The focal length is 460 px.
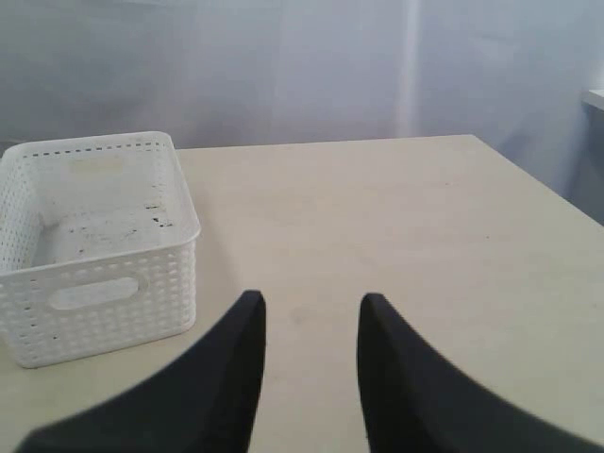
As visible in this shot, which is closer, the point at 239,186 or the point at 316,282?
the point at 316,282

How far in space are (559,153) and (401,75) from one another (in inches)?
17.09

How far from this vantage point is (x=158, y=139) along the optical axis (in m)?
0.500

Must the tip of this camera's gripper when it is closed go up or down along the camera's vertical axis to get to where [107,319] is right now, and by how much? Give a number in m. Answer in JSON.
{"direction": "down", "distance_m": 0.047}

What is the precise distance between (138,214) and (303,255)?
19.4cm

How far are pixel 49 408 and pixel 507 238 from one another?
446mm

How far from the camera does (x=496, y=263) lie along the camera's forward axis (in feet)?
1.526

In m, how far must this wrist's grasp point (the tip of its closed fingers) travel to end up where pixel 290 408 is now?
0.225

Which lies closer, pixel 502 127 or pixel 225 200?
pixel 225 200

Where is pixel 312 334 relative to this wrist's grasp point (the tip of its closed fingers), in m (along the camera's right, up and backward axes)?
(0.008, -0.069, -0.257)

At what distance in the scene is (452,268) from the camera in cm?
45.6

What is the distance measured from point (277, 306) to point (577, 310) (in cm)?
26.1

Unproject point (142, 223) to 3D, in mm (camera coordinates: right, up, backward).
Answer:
(-171, -17, -505)

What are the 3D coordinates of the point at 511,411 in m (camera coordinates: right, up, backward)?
(0.030, -0.030, -0.068)

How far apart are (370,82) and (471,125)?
0.247 m

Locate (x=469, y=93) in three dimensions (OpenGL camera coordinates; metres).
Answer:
(0.342, 0.231, -0.953)

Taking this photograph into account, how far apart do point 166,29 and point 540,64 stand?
28.62 inches

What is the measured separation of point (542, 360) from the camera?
1.187 ft

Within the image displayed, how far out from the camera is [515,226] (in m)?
0.526

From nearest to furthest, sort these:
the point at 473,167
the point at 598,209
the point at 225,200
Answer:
the point at 225,200 → the point at 473,167 → the point at 598,209

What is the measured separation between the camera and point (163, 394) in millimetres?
70

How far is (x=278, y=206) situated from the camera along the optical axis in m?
0.546

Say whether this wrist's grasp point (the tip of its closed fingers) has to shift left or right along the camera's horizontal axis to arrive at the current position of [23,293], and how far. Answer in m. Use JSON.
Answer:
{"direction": "left", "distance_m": 0.178}

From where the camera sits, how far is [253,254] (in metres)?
0.465

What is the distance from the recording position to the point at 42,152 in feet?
1.531

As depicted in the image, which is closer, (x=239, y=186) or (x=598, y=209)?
(x=239, y=186)

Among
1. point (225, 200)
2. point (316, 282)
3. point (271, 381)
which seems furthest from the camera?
point (225, 200)
